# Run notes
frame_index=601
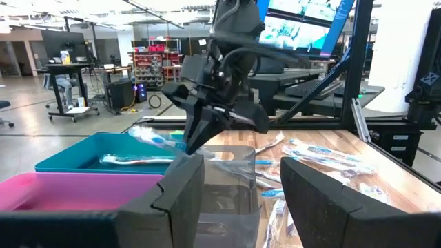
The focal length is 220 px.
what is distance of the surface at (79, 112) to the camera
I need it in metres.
3.21
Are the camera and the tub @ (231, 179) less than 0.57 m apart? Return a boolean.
True
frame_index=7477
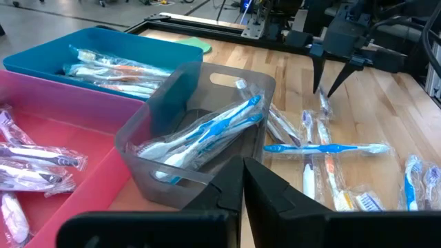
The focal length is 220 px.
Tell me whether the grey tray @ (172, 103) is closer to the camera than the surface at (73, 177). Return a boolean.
False
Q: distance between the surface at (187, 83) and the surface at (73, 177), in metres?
0.19
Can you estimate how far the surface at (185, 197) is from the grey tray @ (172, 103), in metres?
0.15
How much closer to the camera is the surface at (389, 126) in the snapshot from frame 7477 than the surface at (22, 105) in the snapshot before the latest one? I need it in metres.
3.25
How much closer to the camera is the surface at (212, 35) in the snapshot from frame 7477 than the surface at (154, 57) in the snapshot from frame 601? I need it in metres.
3.74
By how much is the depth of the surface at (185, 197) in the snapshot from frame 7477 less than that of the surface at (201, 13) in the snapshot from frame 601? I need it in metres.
4.12
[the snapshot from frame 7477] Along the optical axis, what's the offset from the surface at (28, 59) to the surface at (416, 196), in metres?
-0.08
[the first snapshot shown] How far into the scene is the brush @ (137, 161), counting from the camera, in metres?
0.53
